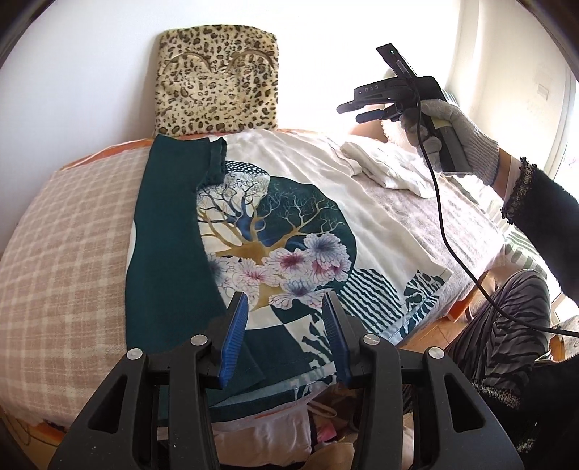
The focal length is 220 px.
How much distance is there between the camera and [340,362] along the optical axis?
70mm

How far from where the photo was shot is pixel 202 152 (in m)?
0.419

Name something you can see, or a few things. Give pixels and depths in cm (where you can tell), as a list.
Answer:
- dark green strip (167,231): 24.0 cm
- white T-shirt (308,173): 40.3 cm
- checked blanket (65,253)

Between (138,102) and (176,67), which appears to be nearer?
(176,67)

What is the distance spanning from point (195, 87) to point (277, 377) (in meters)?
0.670

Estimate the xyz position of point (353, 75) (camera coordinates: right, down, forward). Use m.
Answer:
(0.273, -0.657, 0.683)

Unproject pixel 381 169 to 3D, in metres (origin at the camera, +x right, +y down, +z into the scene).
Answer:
(0.200, -0.146, 0.418)

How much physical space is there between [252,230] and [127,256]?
0.501 feet

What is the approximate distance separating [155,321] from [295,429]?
378 millimetres

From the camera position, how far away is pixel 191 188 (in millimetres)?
309

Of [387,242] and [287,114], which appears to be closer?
[387,242]

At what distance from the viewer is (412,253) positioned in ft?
0.913

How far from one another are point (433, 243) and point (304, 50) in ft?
2.387

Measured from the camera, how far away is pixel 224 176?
0.356 meters

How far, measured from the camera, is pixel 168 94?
17.95 inches

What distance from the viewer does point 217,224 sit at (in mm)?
267

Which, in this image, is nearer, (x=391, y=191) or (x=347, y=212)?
(x=347, y=212)

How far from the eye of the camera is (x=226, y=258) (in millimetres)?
229
